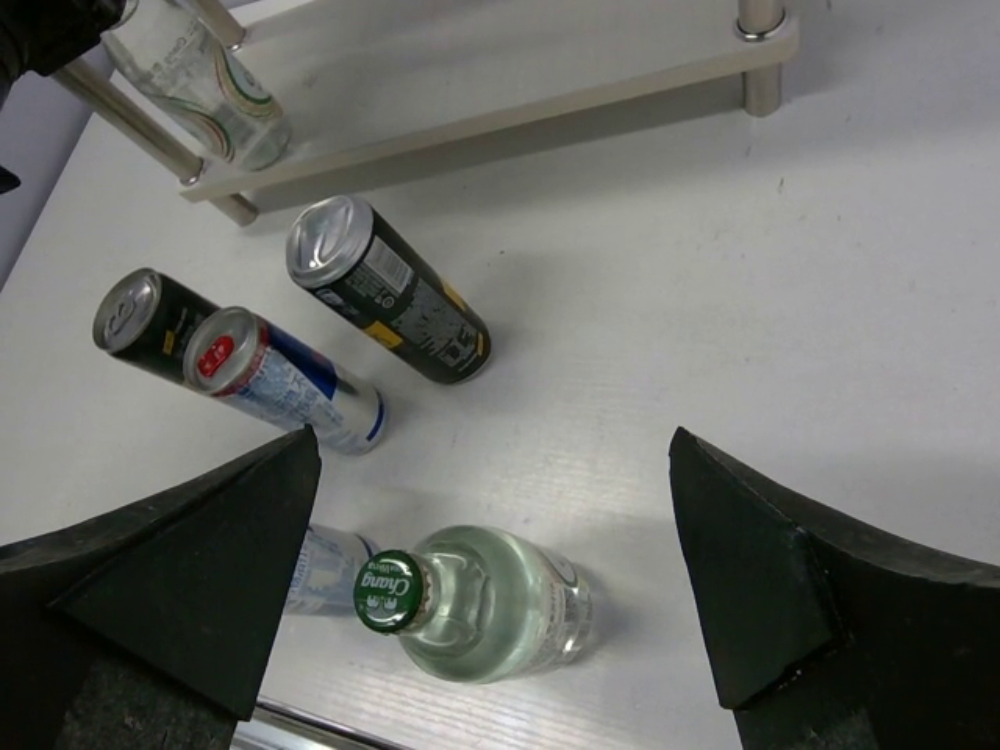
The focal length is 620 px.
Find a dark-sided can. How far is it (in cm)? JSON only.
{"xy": [147, 319], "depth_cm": 34.6}
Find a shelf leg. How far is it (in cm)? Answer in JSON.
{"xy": [752, 22], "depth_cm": 35.5}
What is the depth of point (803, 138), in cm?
39.7
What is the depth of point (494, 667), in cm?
22.6
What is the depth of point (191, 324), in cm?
36.4
